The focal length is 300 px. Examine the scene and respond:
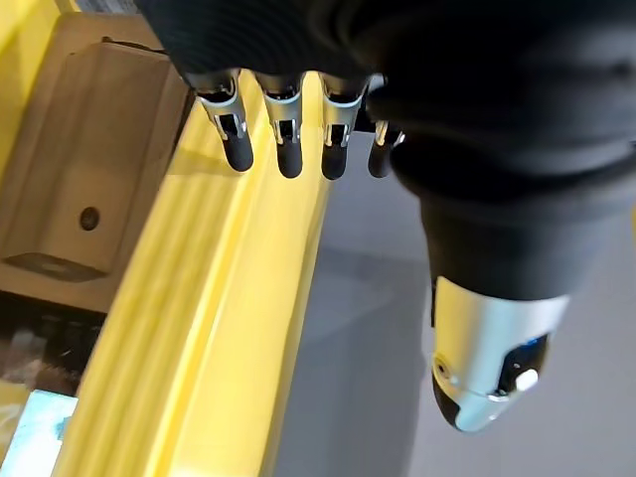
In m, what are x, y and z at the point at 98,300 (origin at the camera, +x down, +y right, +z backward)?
(0.068, -0.285, -0.377)

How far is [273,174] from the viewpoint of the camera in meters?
0.228

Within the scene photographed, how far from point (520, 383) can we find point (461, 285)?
0.119ft

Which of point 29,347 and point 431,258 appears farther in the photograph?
point 29,347

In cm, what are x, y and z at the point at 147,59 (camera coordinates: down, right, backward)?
(-27.4, -26.2, -44.0)

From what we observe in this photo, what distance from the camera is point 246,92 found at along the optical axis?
0.210m

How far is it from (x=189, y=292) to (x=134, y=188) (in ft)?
1.044

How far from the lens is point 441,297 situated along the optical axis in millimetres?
80

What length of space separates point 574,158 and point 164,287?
0.181m

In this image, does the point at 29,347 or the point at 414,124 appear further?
the point at 29,347

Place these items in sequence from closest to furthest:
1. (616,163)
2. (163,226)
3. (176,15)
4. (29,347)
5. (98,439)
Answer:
1. (616,163)
2. (176,15)
3. (98,439)
4. (163,226)
5. (29,347)

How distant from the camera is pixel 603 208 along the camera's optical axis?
0.175 ft

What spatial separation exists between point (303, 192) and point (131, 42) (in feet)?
1.201

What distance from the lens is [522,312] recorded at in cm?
6.7

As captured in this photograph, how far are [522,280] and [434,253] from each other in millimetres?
19

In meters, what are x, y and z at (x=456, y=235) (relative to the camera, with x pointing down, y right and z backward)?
(-0.003, 0.028, -0.065)

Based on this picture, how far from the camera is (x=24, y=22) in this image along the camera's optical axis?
0.436 meters

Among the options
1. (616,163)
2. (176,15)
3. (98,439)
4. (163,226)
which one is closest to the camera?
(616,163)

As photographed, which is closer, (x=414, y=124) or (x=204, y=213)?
(x=414, y=124)

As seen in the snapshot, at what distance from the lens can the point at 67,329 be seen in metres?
0.377

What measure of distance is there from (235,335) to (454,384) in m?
0.149

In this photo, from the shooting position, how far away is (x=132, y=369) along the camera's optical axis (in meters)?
0.154

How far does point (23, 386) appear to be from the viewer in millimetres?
365
